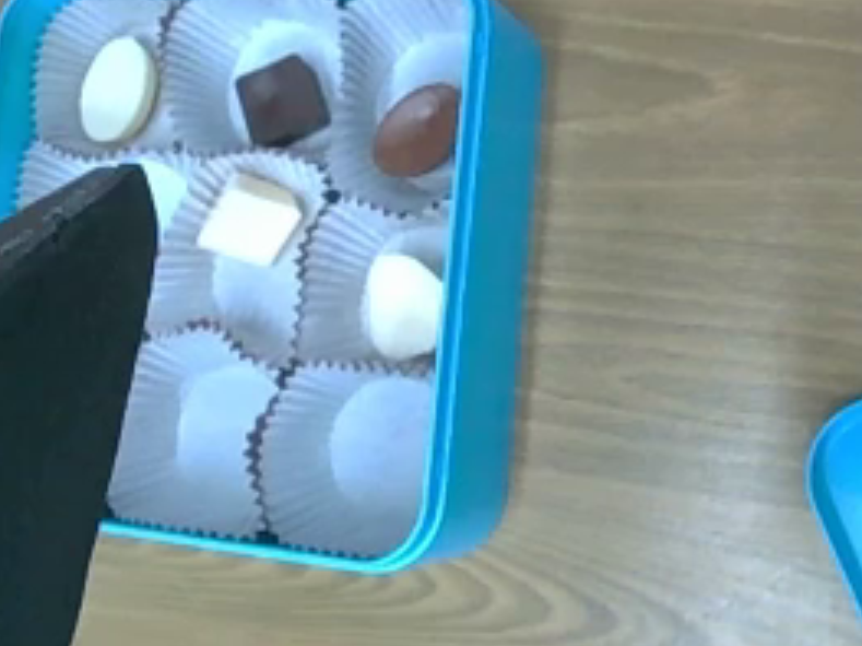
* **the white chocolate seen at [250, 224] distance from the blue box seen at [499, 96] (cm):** 10
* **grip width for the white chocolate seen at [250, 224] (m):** 0.03
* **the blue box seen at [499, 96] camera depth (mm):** 400
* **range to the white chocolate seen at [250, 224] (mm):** 439
